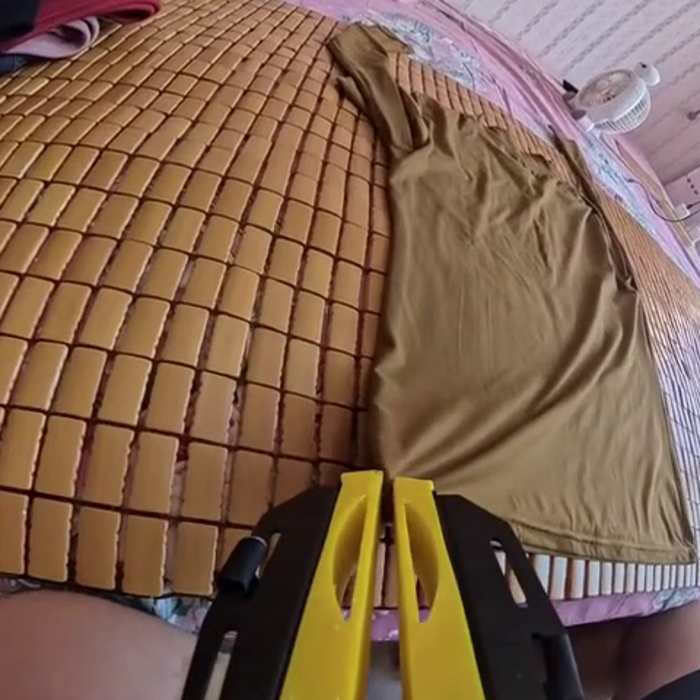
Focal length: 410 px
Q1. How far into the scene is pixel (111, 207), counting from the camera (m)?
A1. about 0.335 metres

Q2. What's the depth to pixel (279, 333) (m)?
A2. about 0.340 metres

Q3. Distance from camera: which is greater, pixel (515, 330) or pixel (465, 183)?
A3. pixel (465, 183)

